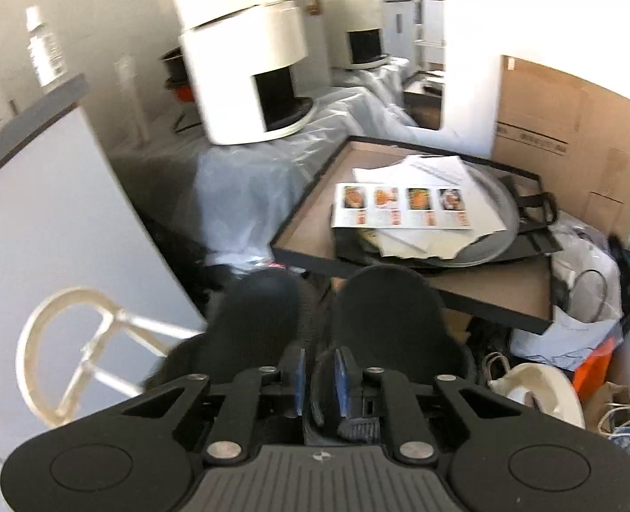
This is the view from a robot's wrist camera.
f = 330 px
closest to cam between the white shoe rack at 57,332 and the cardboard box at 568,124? The white shoe rack.
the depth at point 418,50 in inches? About 50.4 in.
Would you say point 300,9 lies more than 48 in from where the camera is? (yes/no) No.
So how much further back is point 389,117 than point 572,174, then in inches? About 7.6 in.
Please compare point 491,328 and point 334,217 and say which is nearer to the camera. Point 334,217.
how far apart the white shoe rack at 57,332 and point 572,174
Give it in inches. About 41.2 in.
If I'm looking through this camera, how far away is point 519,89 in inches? About 21.1 in.
